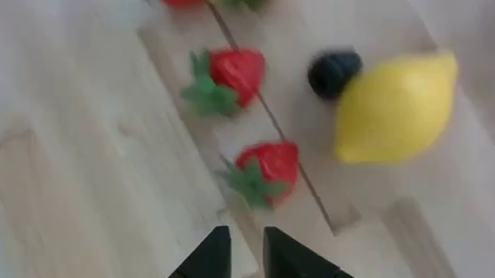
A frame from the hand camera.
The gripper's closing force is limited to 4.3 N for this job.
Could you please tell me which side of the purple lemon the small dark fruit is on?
The lemon is actually yellow, and the small dark fruit is to its left.
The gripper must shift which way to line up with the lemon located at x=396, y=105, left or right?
right
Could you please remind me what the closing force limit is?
The closing force limit for this job is 4.3 N.
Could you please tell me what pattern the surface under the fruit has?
Pale wood planks with dark seams
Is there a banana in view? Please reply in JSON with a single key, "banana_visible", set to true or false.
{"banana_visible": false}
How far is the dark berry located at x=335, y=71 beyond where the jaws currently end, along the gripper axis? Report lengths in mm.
72 mm
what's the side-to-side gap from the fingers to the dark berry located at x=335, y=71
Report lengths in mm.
42 mm to the right
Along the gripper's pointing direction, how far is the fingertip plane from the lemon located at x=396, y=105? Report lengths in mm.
47 mm
